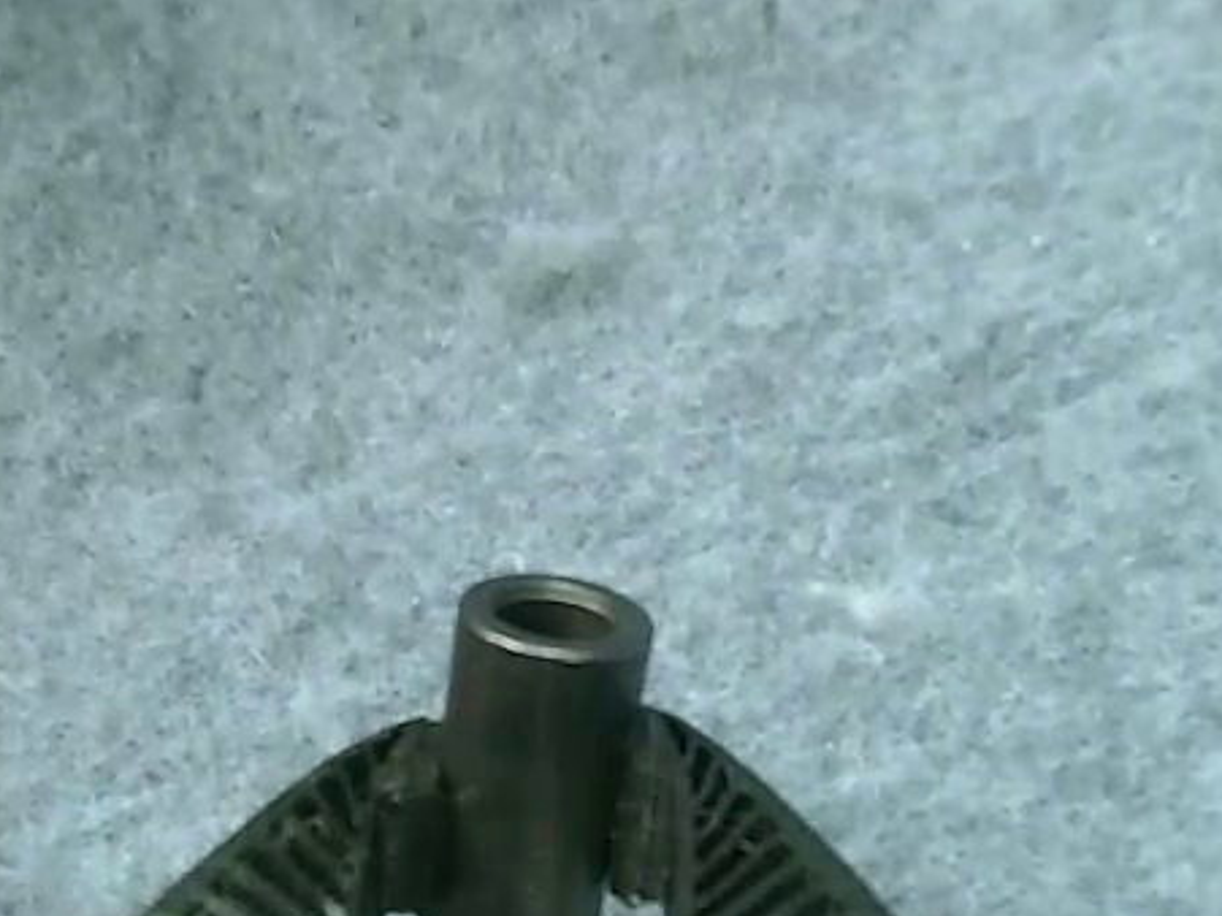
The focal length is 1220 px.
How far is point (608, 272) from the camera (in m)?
0.156
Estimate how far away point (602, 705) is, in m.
0.104
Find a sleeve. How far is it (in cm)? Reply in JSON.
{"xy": [548, 678], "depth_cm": 10.2}
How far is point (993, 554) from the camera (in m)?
0.144
